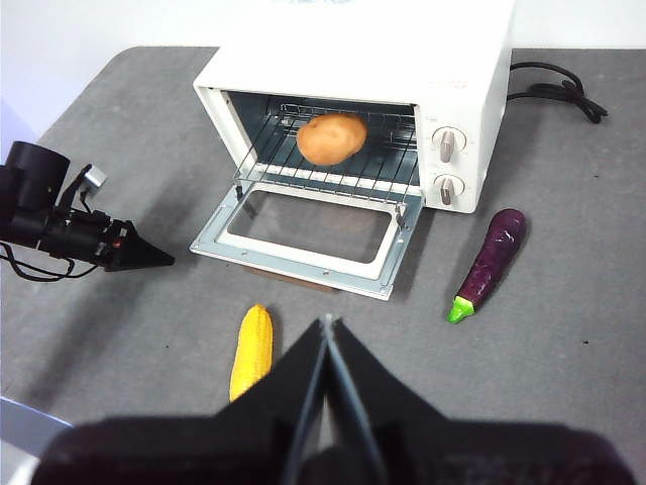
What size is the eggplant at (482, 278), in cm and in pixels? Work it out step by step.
Real size ~ 15.5 cm
Edges: (462, 320), (516, 210)
Size in pixels = sqrt((516 - 462)**2 + (320 - 210)**2) = 123 px
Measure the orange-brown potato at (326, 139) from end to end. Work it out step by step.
Real size ~ 8.8 cm
Edges: (297, 139), (364, 139)
Size in pixels = 364 - 297 = 67 px
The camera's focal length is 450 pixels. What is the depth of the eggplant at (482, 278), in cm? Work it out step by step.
Distance = focal length * real size / size in pixels = 450 * 15.5 / 123 = 56.7 cm
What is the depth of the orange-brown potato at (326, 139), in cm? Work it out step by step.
Distance = focal length * real size / size in pixels = 450 * 8.8 / 67 = 59.1 cm
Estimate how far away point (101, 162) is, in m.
0.86
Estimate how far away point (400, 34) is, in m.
0.55
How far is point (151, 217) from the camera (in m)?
0.75
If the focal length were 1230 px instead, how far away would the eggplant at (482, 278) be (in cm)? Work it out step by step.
Distance = focal length * real size / size in pixels = 1230 * 15.5 / 123 = 155.0 cm
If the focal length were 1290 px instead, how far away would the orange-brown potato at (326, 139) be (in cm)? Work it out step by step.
Distance = focal length * real size / size in pixels = 1290 * 8.8 / 67 = 169.4 cm
